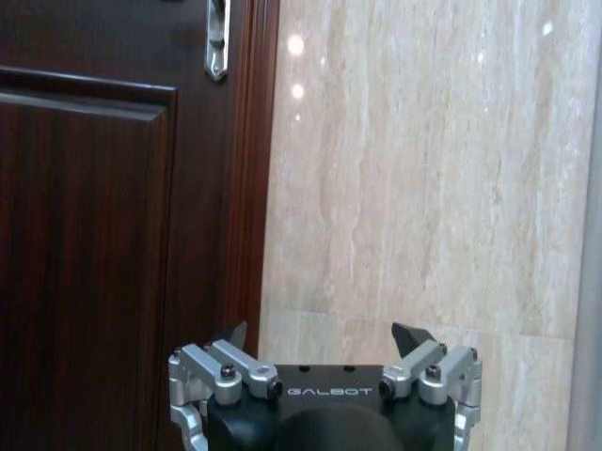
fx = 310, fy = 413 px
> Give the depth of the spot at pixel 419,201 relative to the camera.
46.5 centimetres.
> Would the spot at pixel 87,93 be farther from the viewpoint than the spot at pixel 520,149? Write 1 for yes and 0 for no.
1
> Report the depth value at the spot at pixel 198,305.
55.5 centimetres.
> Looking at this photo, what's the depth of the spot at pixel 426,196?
46.5 centimetres.
